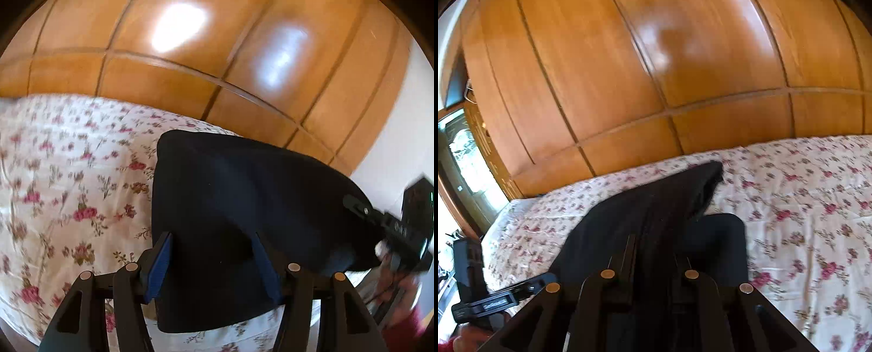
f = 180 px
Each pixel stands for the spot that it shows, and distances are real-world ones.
Distance (the spot at (579, 155), the spot at (758, 78)): 714 mm
depth excess of the spot at (762, 107) over the spot at (615, 287): 368 mm
more distant: the spot at (645, 180) or the spot at (579, 155): the spot at (579, 155)
the spot at (715, 88) depth: 449 mm
